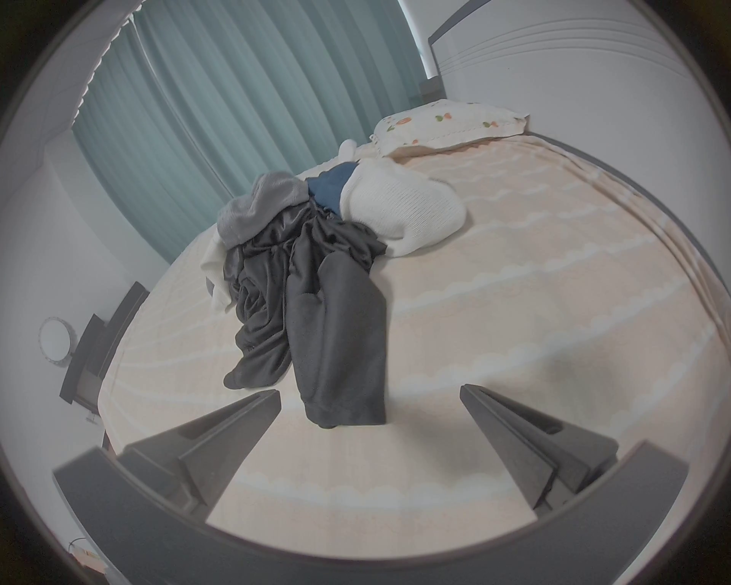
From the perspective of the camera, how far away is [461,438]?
0.10 m

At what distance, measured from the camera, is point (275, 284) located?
21.6 cm

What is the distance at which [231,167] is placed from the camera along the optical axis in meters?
1.23

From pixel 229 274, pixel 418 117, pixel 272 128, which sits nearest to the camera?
pixel 229 274

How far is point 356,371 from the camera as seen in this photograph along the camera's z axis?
15.0cm

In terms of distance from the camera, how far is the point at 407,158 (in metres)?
0.46

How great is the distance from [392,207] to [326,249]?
0.09m

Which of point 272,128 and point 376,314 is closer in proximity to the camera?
point 376,314

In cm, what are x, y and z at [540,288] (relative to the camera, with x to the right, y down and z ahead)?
(16.2, -0.4, 14.6)

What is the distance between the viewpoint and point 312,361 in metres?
0.16

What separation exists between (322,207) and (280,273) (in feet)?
0.42

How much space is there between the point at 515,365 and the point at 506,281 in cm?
8.3

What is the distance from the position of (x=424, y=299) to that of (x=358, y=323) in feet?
0.23

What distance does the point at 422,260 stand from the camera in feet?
0.73

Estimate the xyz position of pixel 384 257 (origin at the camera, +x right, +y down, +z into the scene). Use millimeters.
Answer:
(25, -46, 251)

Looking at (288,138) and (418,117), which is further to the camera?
(288,138)

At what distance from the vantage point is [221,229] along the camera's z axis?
9.44 inches

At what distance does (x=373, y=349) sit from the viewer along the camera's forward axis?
0.16 metres

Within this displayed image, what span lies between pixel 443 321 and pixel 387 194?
148 millimetres

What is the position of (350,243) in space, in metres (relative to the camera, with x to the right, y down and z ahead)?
(-0.017, -0.057, 0.224)

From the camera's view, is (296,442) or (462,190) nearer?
(296,442)

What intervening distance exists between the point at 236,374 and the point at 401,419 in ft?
0.55

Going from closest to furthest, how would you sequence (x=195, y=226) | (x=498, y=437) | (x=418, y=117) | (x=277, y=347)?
(x=498, y=437)
(x=277, y=347)
(x=418, y=117)
(x=195, y=226)
